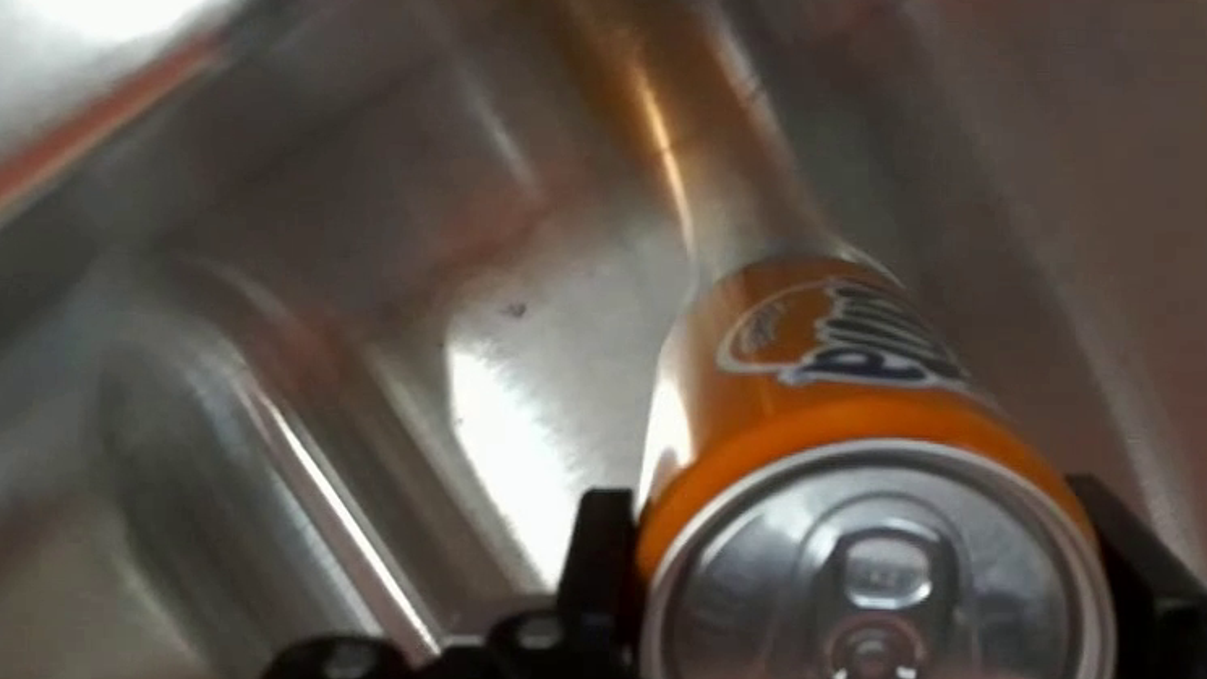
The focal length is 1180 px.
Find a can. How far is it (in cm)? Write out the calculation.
Position in the image: (878, 614)
Opposite edges: (640, 522), (1091, 538)
Apparent span = sqrt((1091 - 640)**2 + (538 - 522)**2) = 451 px
Actual span ~ 5.1 cm
Distance from the camera = focal length * actual span / apparent span = 1180 * 5.1 / 451 = 13.3 cm
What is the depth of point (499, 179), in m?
0.22
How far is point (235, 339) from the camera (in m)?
0.21
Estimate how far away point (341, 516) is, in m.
0.23
